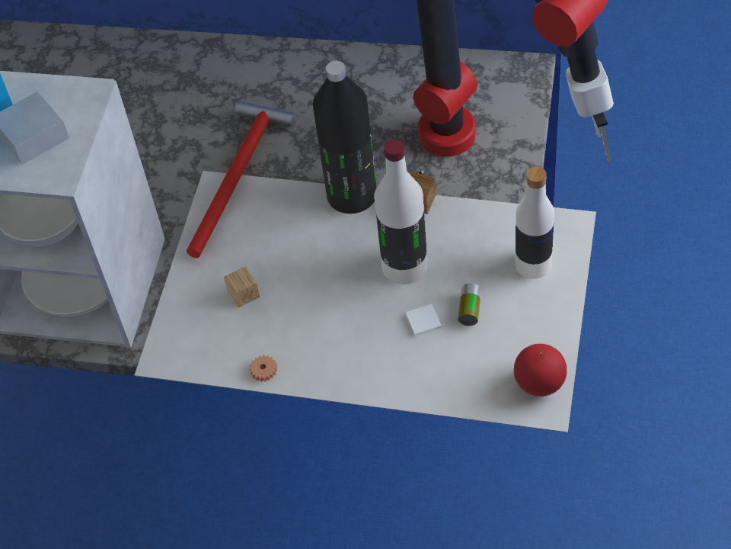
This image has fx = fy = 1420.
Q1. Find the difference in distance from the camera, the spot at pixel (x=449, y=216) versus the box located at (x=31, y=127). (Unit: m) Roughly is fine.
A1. Approximately 0.4 meters

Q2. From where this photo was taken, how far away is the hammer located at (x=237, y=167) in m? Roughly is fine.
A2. Approximately 2.5 meters

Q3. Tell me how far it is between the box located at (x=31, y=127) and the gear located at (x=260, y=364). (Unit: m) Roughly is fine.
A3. Approximately 0.5 meters

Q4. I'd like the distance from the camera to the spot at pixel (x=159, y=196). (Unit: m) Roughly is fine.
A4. Approximately 2.5 meters

